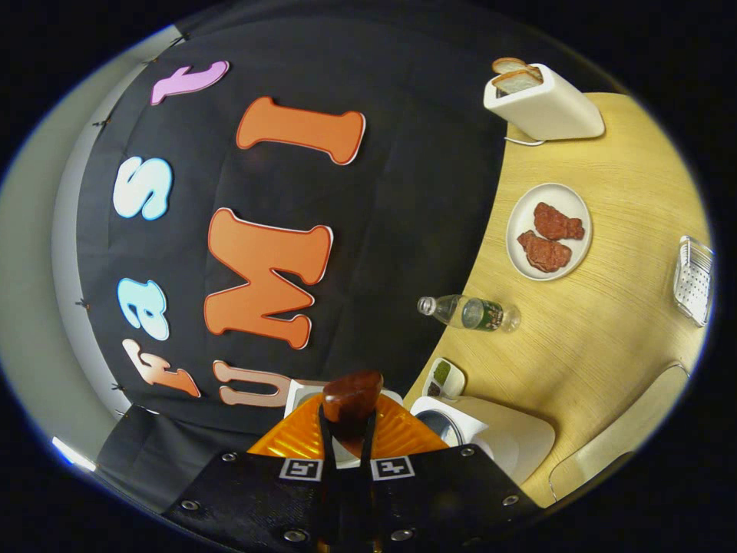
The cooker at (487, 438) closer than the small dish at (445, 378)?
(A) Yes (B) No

(A)

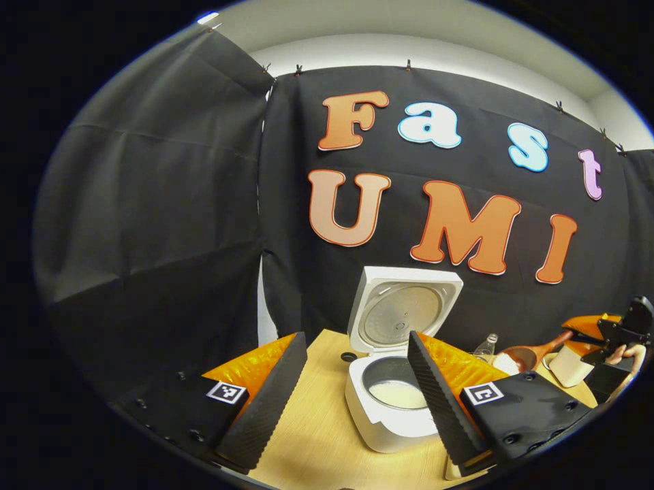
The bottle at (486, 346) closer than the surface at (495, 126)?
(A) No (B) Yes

(B)

